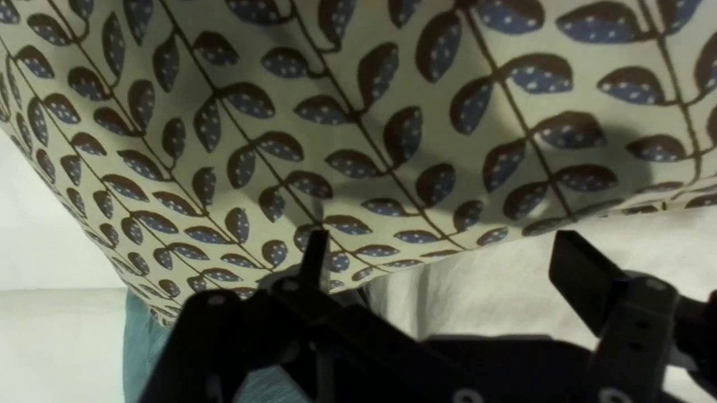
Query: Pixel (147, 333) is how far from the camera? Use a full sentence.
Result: Judging by eye, pixel (147, 333) is 38.0 cm from the camera.
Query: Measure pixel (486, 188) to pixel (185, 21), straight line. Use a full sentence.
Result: distance from pixel (486, 188) to pixel (185, 21) is roughly 11.7 cm
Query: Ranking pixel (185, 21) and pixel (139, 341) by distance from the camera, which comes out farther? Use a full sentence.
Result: Between pixel (139, 341) and pixel (185, 21), the one that lies farther from the camera is pixel (139, 341).
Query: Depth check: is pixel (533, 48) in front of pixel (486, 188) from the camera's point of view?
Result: Yes.
